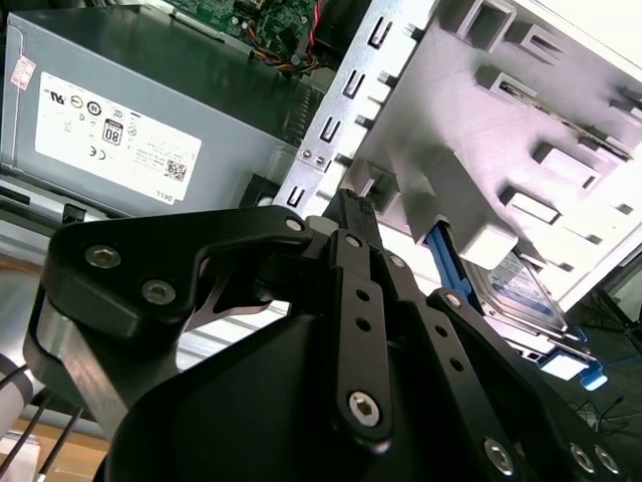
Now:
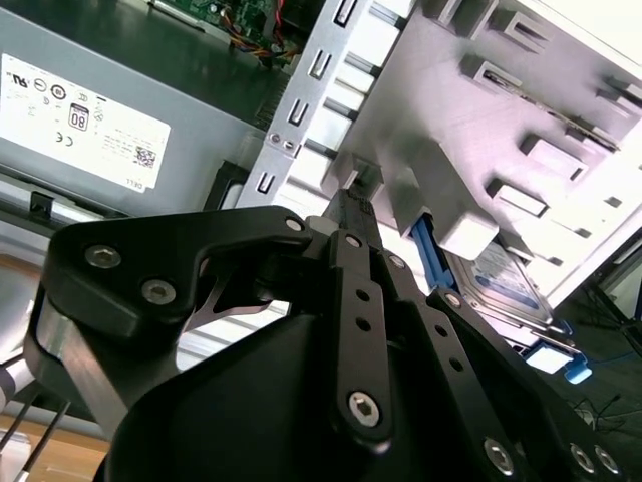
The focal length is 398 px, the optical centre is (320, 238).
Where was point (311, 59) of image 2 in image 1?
[345, 79]
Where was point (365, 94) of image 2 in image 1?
[381, 104]
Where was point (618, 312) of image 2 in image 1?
[622, 315]
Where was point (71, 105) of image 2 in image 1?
[106, 121]
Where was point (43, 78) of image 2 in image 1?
[80, 95]
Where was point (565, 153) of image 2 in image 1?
[578, 161]
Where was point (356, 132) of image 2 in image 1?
[371, 140]
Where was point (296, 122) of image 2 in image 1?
[327, 138]
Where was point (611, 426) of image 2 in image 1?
[614, 428]
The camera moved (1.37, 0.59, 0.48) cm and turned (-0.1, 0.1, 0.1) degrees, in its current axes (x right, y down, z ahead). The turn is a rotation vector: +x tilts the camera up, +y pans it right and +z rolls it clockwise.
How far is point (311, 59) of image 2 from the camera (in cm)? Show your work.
Match in image 1: (345, 79)
Lens distortion: small
Corrected for the turn = (345, 79) rotated by (0.1, -0.1, -0.1) degrees = (344, 78)
Parallax in x = 344 - 311 = 33 px
Pixels from centre = 344 - 320 = 24 px
Depth = (focal length × move right - pixels from centre × move ahead) / parallax = (398 × 1.37 - 24 × 0.48) / 33 = (545.26 - 11.52) / 33 = 533.74 / 33 = 16.2 cm
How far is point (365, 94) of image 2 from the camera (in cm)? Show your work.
Match in image 1: (381, 104)
Lens distortion: small
Corrected for the turn = (381, 104) rotated by (0.1, -0.1, -0.1) degrees = (380, 103)
Parallax in x = 380 - 365 = 15 px
Pixels from centre = 380 - 320 = 60 px
Depth = (focal length × move right - pixels from centre × move ahead) / parallax = (398 × 1.37 - 60 × 0.48) / 15 = (545.26 - 28.8) / 15 = 516.46 / 15 = 34.4 cm
